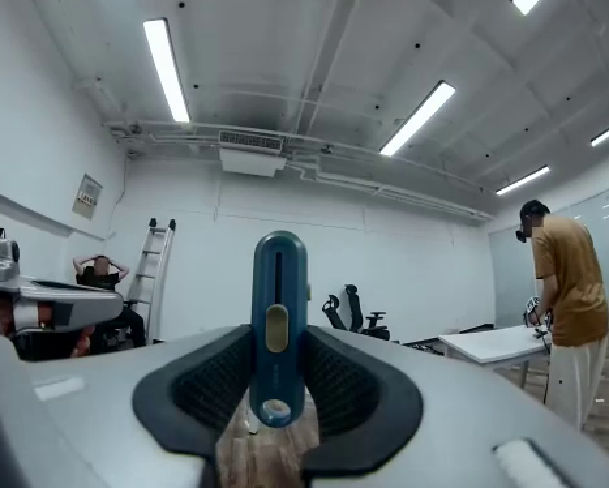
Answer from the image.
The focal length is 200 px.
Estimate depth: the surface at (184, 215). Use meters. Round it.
around 5.6 metres
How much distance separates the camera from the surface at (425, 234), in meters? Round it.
around 7.9 metres
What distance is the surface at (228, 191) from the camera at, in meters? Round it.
around 6.2 metres
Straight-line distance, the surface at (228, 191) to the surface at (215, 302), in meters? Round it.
around 3.6 metres
